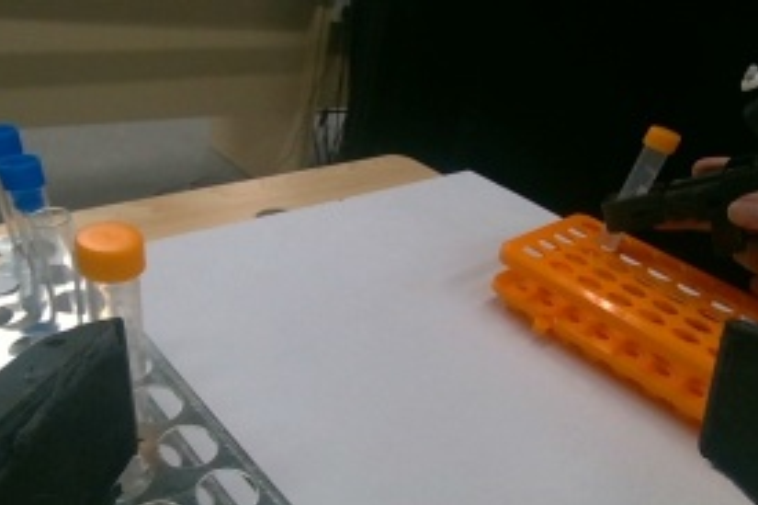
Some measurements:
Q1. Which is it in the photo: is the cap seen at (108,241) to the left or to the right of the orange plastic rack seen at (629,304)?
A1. Left.

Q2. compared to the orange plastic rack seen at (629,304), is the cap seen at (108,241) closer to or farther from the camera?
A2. Closer.

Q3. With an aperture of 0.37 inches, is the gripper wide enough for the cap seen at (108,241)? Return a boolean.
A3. False

